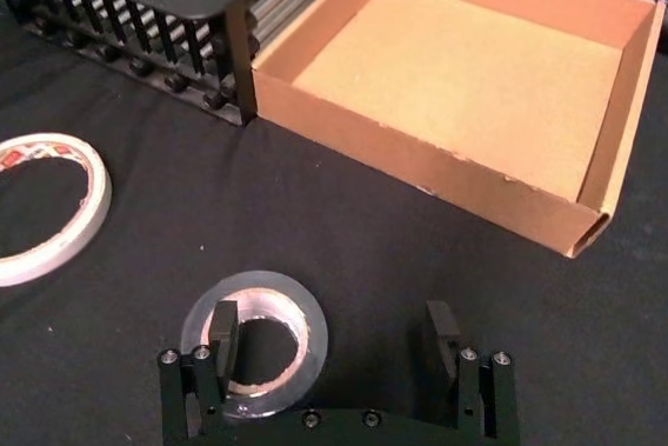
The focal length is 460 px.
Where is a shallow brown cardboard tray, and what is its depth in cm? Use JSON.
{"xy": [473, 75], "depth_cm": 31.8}
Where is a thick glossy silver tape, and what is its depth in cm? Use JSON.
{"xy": [269, 295], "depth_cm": 21.3}
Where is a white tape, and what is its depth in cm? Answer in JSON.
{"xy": [19, 268], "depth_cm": 22.5}
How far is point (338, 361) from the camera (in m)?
0.204
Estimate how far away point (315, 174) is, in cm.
26.8
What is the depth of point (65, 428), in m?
0.188
